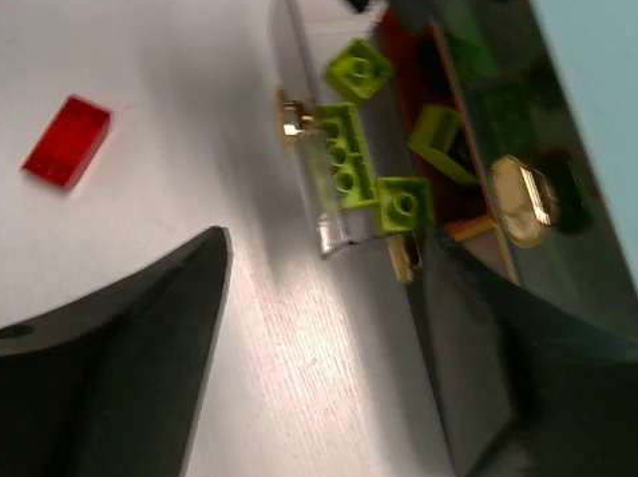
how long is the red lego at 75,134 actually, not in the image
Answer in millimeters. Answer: about 61 millimeters
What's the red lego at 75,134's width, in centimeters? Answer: about 3.5 centimeters
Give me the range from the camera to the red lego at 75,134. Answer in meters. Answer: about 0.363 meters
